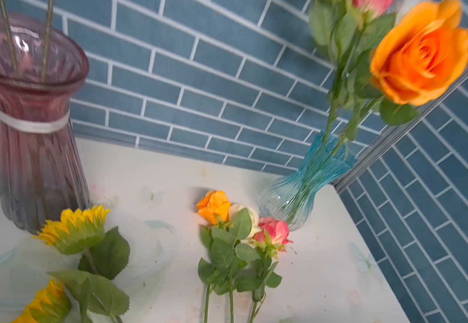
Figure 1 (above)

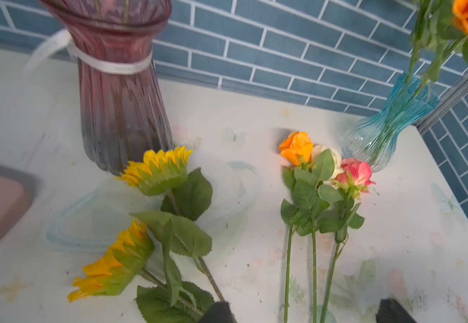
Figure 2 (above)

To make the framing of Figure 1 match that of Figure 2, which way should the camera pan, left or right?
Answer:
Left
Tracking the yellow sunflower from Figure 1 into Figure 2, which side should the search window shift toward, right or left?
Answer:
Right
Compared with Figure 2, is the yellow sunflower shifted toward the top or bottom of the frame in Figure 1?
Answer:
Bottom
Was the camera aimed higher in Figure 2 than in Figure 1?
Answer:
No
